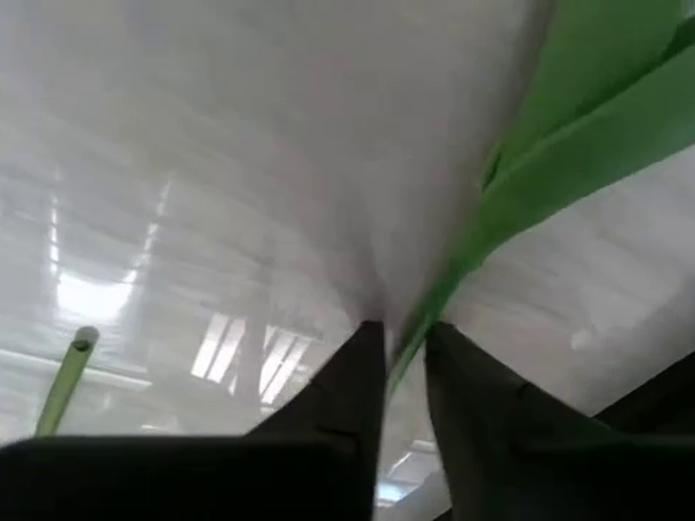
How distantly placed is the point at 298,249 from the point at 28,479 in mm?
58

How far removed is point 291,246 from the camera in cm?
8.8

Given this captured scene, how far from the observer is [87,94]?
0.07 m

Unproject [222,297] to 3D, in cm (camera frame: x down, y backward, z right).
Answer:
(0.7, -9.5, -2.5)

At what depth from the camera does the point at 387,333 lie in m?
0.10

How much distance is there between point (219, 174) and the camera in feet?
0.25

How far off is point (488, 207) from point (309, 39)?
0.135 feet

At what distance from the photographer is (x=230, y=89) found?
0.224ft

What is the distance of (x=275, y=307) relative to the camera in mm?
98

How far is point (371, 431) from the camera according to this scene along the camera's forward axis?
7.0 cm

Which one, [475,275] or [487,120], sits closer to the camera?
[487,120]

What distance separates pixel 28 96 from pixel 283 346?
65 millimetres

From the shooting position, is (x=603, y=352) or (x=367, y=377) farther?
(x=603, y=352)

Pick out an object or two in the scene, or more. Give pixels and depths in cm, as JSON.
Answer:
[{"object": "green flower stem", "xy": [472, 261], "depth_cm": 9.0}]

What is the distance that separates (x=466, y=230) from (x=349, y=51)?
3.8cm

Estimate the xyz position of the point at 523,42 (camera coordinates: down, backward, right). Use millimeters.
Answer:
(-31, -67, 25)

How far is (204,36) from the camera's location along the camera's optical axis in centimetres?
6.4
